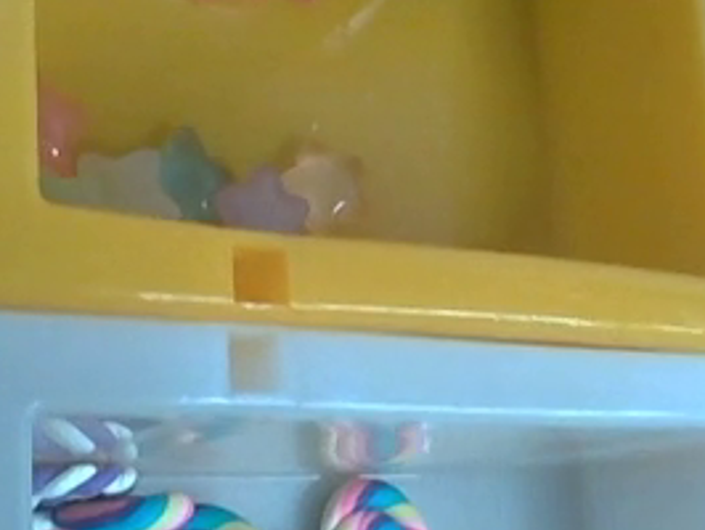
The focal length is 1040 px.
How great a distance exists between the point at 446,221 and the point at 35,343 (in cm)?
14.4

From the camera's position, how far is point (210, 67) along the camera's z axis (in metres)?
0.210

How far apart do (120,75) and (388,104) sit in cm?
6.2

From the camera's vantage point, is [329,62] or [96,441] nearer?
[96,441]

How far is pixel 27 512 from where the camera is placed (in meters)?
0.096

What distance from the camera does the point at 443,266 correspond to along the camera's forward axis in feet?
0.422

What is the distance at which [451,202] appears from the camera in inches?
9.30

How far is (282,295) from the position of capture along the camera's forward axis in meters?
0.115

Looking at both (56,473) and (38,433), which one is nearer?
(38,433)

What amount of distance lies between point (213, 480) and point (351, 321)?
0.079m

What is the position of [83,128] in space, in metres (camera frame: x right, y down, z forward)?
(-0.050, -0.025, 0.191)

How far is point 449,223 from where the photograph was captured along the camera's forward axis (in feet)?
0.769

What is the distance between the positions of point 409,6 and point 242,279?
0.470 feet

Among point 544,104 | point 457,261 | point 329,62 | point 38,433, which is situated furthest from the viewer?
point 544,104

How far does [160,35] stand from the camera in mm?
205

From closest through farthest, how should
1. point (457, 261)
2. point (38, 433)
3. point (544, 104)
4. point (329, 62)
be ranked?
point (38, 433) < point (457, 261) < point (329, 62) < point (544, 104)

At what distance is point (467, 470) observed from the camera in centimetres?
22.2

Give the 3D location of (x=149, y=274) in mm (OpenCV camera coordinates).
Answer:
(-21, 1, 108)

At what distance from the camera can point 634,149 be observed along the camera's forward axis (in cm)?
23.2

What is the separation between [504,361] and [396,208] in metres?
0.099

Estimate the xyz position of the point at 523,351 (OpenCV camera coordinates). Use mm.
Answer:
(21, 11, 134)

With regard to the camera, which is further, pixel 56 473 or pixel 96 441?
pixel 56 473
